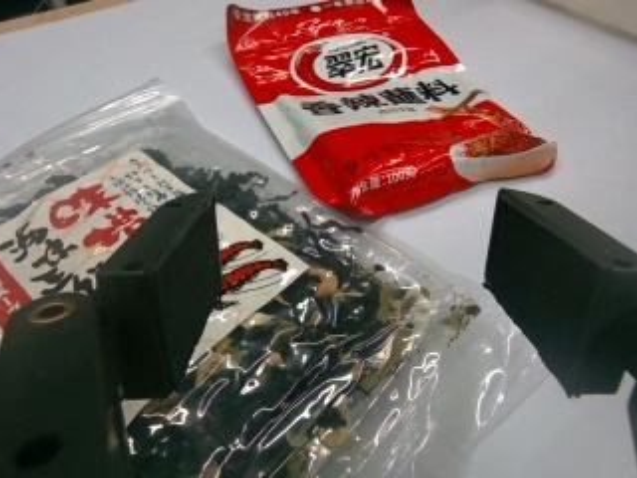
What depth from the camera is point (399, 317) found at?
16.9 centimetres

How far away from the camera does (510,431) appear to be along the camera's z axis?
15.7 centimetres

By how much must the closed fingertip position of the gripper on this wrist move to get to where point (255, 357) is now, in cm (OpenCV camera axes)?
(-2.8, 4.5, 4.0)

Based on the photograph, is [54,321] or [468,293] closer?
[54,321]

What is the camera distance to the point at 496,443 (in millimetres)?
154

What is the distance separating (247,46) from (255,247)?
198 mm

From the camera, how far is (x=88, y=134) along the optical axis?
248 millimetres

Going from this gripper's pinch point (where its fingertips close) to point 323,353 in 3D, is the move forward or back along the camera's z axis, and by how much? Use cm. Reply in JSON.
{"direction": "forward", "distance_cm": 4.6}

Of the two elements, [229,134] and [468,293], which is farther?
[229,134]

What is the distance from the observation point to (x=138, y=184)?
210 millimetres

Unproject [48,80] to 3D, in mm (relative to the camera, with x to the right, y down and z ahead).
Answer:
(-189, -111, 305)

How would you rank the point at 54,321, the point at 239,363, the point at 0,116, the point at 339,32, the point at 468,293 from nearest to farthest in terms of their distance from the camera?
the point at 54,321
the point at 239,363
the point at 468,293
the point at 0,116
the point at 339,32

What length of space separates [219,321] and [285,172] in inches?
4.54

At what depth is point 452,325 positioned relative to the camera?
0.172 meters

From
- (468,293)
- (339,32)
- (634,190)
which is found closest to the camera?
(468,293)

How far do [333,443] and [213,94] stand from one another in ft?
0.794

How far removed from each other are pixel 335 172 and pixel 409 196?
1.58 inches

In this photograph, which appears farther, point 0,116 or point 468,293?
point 0,116

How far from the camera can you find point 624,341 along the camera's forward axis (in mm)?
77

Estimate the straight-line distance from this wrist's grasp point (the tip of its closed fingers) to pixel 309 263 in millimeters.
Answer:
75

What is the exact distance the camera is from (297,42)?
324 millimetres

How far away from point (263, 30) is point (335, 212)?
0.191 metres

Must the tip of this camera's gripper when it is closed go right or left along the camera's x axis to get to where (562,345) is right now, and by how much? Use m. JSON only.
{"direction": "right", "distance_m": 0.042}

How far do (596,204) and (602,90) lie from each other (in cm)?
12.9

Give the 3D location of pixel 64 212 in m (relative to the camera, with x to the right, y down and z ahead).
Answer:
(-0.114, -0.012, 0.196)

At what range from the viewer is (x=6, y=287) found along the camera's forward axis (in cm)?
16.8

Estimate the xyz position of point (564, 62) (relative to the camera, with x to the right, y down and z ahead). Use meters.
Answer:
(0.194, -0.139, 0.334)
